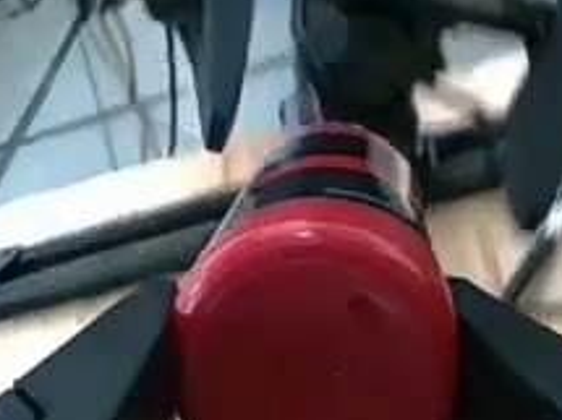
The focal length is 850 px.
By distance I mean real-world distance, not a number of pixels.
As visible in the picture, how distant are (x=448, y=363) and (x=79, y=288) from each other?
58.5 centimetres

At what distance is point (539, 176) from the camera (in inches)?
7.17

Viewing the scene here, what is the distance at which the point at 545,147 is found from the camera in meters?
0.186

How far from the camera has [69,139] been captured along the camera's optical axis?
309.7 centimetres

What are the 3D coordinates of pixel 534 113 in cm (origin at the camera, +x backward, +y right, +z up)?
(-19.2, 5.6, 2.2)

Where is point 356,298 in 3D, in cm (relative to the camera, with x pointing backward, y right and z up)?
(-8.7, 0.8, -0.9)

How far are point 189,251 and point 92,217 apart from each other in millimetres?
138

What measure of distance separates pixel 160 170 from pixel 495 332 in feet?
2.230

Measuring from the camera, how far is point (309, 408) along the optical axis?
3.59 inches

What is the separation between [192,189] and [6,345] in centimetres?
19.4

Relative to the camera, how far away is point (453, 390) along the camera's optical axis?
9.3 centimetres

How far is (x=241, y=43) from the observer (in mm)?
182

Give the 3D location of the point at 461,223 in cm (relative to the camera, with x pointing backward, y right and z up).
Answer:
(-57.7, 12.0, -0.8)

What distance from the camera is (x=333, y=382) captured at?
0.295ft

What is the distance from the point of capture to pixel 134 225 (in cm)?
68.2

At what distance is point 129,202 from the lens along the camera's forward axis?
0.730m

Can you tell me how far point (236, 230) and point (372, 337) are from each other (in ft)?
0.060
